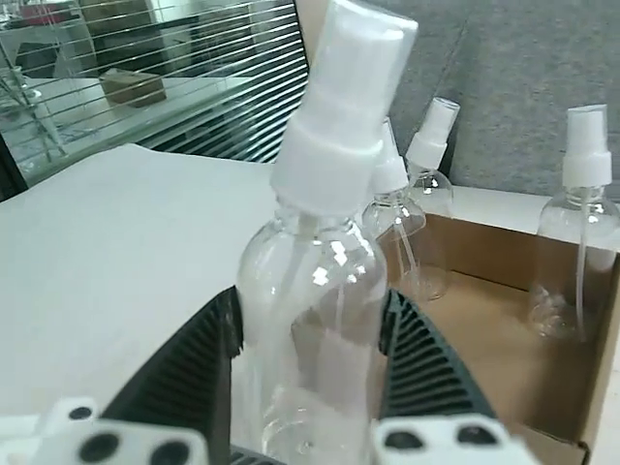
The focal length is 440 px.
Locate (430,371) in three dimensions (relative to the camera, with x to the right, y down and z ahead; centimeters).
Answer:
(2.3, 2.9, 9.3)

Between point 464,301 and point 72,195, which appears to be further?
point 72,195

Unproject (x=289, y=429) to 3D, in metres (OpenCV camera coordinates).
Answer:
(-0.009, 0.059, 0.132)

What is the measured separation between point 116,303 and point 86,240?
149mm

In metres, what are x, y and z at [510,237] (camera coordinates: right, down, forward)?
(0.135, 0.004, 0.312)

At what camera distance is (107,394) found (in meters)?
0.305

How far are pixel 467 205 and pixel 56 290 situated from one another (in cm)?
41.5

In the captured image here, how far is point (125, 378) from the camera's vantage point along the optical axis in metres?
0.317

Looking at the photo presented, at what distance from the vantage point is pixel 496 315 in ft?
1.035

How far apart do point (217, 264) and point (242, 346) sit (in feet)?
1.035

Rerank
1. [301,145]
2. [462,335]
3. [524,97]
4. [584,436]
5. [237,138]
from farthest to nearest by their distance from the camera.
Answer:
1. [237,138]
2. [524,97]
3. [462,335]
4. [584,436]
5. [301,145]

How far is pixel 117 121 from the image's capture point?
84.3 cm

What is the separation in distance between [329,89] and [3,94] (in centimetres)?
77.3

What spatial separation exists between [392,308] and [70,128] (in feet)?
2.674

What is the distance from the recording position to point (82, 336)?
1.179 ft

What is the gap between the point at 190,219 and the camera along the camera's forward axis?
1.682 ft

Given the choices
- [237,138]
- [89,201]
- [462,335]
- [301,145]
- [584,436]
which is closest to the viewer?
[301,145]

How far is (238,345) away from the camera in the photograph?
115 mm

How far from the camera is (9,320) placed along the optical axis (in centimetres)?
39.0

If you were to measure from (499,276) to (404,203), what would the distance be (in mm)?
124

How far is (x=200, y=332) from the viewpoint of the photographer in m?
0.103

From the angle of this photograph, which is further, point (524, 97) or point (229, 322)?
point (524, 97)

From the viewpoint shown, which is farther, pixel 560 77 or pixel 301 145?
pixel 560 77
